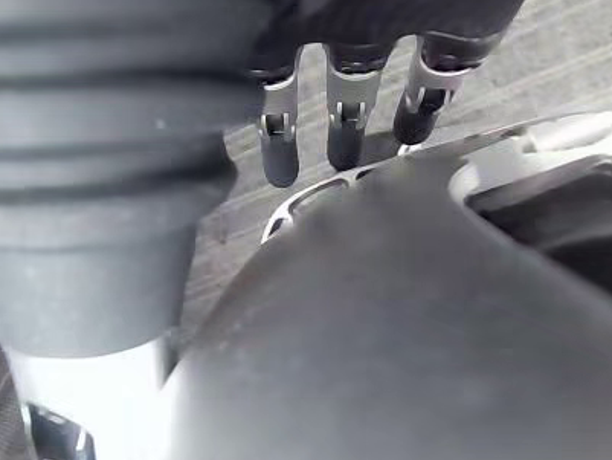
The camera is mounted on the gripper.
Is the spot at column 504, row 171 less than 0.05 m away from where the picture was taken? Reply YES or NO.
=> NO
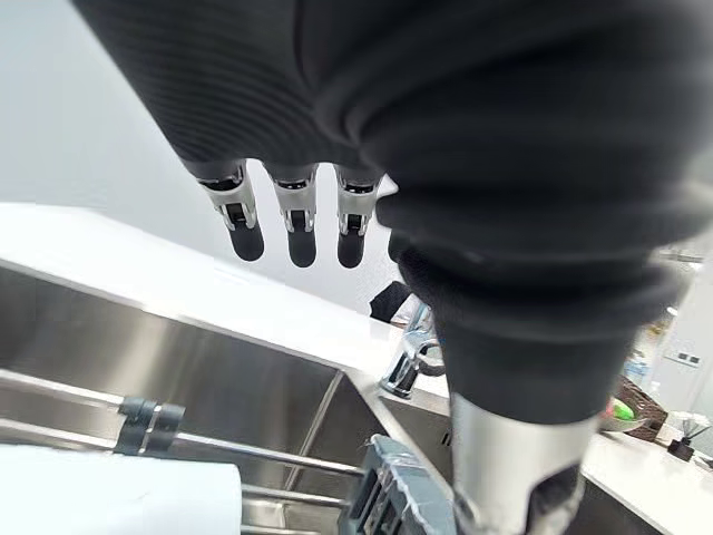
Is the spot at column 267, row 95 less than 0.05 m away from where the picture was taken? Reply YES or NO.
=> NO
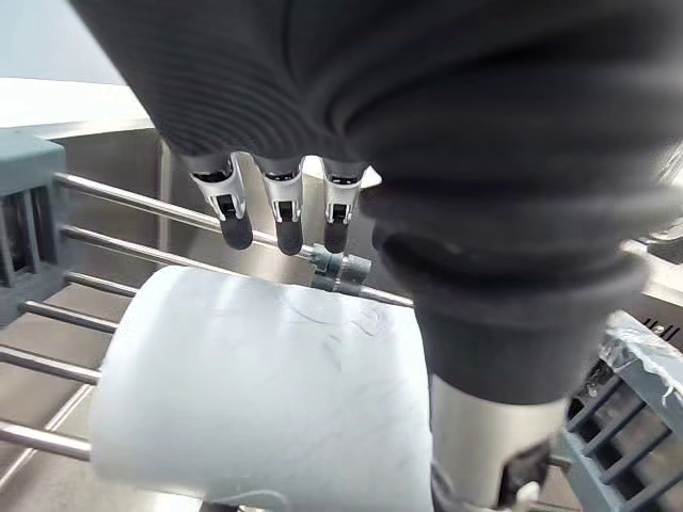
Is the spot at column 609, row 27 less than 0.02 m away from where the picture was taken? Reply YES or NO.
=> NO
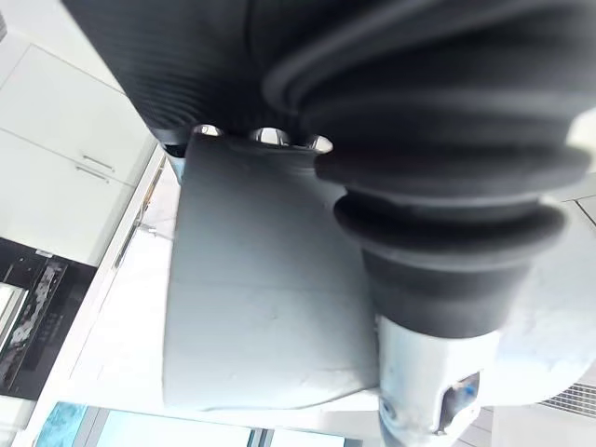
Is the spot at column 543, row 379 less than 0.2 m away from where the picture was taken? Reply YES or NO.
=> YES
